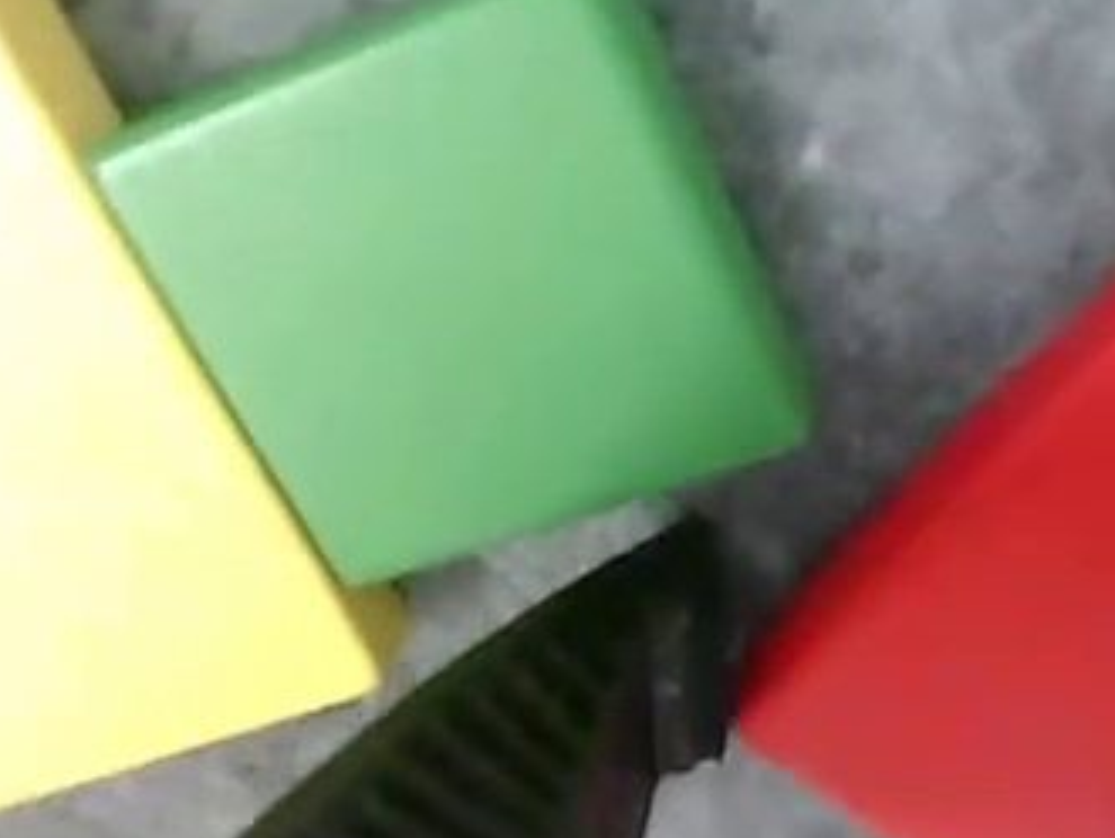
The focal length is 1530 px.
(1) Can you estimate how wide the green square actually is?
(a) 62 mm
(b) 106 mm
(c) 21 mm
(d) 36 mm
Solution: (d)
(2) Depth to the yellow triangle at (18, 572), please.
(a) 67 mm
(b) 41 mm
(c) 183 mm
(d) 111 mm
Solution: (d)
